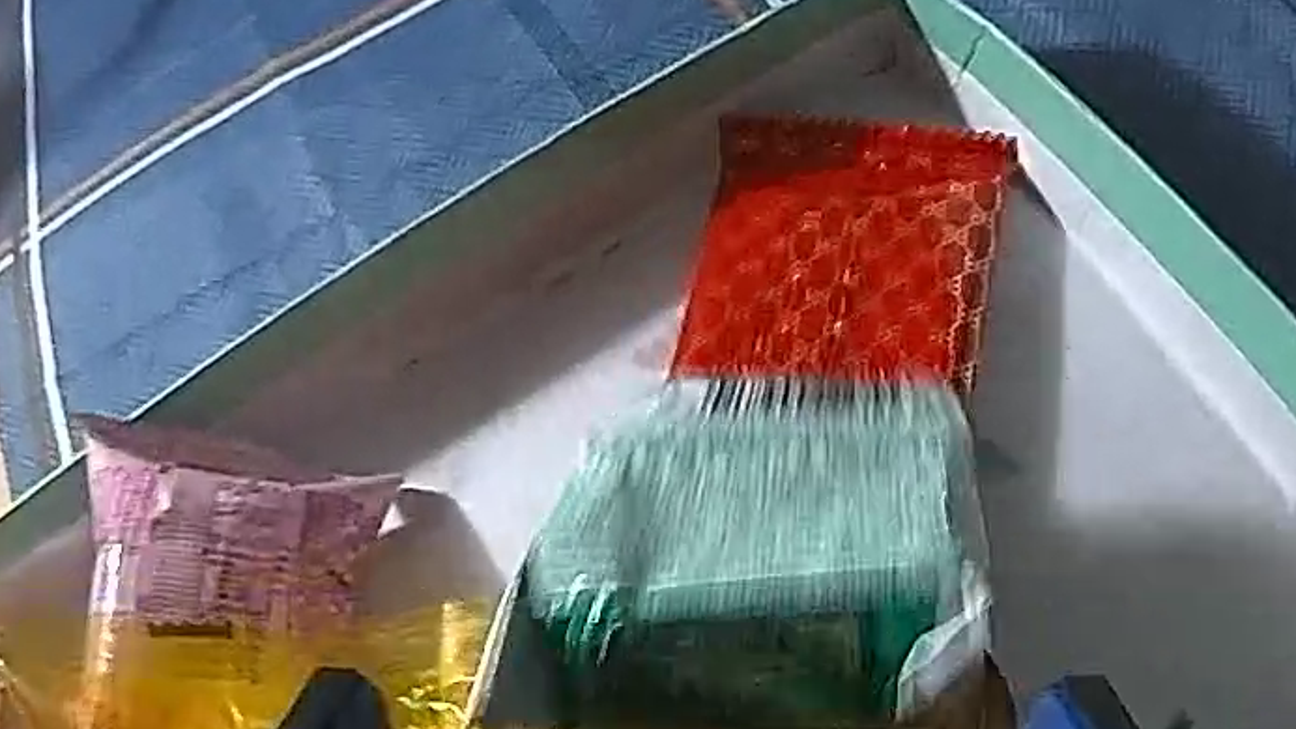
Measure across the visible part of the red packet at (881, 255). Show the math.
Physical size ≈ 5.7 cm
Edge pixels: (703, 243), (990, 263)
Apparent size = √((990 - 703)² + (263 - 243)²) = 288 px
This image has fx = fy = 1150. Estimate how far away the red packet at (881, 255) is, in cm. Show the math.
Distance from the camera = focal length · physical size / apparent size = 1150 · 5.7 / 288 = 22.8 cm
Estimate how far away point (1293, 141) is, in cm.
21.9
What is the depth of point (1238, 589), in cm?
18.1
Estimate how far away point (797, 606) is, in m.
0.151
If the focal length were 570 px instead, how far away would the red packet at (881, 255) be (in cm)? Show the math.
Distance from the camera = focal length · physical size / apparent size = 570 · 5.7 / 288 = 11.3 cm
